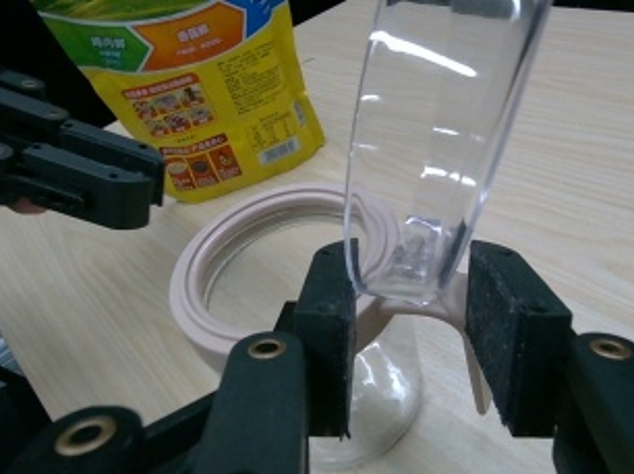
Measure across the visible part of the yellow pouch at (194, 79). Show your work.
True span ≈ 13.2 cm
Opposite edges: (106, 104), (296, 52)
Span in the image = √((296 - 106)² + (104 - 52)²) = 197 px
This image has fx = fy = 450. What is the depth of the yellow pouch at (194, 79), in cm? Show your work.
Distance from the camera = focal length · true span / span in the image = 450 · 13.2 / 197 = 30.2 cm
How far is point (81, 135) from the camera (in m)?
0.172
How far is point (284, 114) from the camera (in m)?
0.336
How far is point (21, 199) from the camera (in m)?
0.171
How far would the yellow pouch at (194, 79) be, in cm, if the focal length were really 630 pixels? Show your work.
Distance from the camera = focal length · true span / span in the image = 630 · 13.2 / 197 = 42.2 cm
